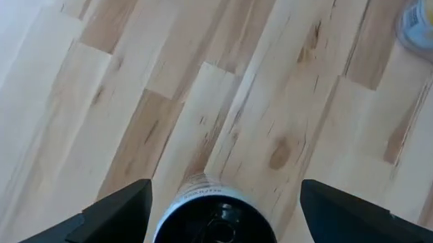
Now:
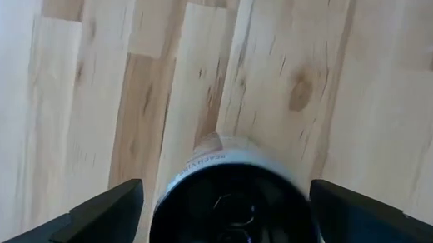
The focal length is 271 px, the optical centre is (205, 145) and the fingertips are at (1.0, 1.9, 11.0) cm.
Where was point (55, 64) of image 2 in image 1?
[79, 83]
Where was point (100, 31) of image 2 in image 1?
[125, 66]
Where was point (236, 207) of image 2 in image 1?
[223, 228]
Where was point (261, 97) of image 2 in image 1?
[247, 151]
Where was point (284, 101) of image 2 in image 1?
[265, 159]
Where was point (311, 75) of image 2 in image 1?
[291, 143]
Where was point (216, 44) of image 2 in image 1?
[220, 100]
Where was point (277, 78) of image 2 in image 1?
[264, 138]
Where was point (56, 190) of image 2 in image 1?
[45, 192]
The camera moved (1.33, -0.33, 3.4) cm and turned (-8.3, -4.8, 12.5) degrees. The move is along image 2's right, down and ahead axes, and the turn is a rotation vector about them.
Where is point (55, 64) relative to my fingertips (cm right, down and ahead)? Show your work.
In image 1: (79, 83)
Lens distortion: small
Corrected for the turn = (79, 83) rotated by (8.3, 4.8, -12.5) degrees = (87, 70)
Shift in x = 87 - 55 = 32 px
Pixels from centre = 87 - 205 = -118 px
Depth = (focal length * move right - pixels from centre * move ahead) / shift = (271 * 1.33 - (-118) * 3.4) / 32 = (360.43 - (-401.2)) / 32 = 761.63 / 32 = 23.8 cm
Right of the camera ≈ -13.4 cm
Down from the camera ≈ -7.2 cm
From the fingertips = (right, down, depth) - fingertips = (-13.4, -7.2, 23.8) - (1.0, 1.9, 11.0) = (-14.4, -9.1, 12.8) cm
Between the fingers? no
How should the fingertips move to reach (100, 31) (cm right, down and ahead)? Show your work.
In image 1: (125, 66)
Lens distortion: small
Corrected for the turn = (125, 66) rotated by (8.3, 4.8, -12.5) degrees = (126, 42)
Shift in x = 126 - 100 = 26 px
Pixels from centre = 126 - 205 = -79 px
Depth = (focal length * move right - pixels from centre * move ahead) / shift = (271 * 1.33 - (-79) * 3.4) / 26 = (360.43 - (-268.6)) / 26 = 629.03 / 26 = 24.2 cm
Right of the camera ≈ -9.5 cm
Down from the camera ≈ -10.3 cm
From the fingertips = (right, down, depth) - fingertips = (-9.5, -10.3, 24.2) - (1.0, 1.9, 11.0) = (-10.5, -12.2, 13.2) cm
Between the fingers? no
